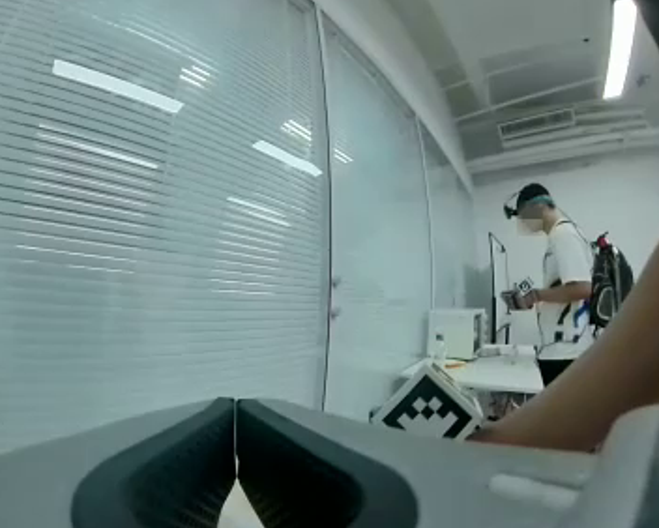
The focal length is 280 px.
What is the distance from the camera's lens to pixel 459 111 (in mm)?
3186

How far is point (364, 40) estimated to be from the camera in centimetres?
133.6

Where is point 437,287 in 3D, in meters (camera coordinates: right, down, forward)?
(0.699, 0.148, 1.889)

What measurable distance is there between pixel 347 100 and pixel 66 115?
3.331 ft

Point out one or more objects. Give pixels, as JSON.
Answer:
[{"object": "person", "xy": [560, 285]}]

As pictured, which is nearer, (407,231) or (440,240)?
(407,231)

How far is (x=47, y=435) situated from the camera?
254mm

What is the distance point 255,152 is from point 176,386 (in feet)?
1.90

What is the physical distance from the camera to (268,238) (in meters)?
0.69

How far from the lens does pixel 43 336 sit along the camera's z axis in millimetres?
275

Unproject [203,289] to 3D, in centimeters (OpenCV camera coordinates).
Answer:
(-25.2, 5.3, 53.0)

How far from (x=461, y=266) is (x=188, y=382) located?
261.0 centimetres

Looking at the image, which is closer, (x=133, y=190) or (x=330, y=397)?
(x=133, y=190)

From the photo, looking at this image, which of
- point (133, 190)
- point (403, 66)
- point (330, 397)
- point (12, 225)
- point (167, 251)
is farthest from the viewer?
point (403, 66)

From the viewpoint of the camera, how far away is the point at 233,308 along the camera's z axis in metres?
0.59

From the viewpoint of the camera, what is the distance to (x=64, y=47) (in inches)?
11.31

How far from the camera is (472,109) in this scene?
3.11m

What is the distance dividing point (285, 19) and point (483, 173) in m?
3.54
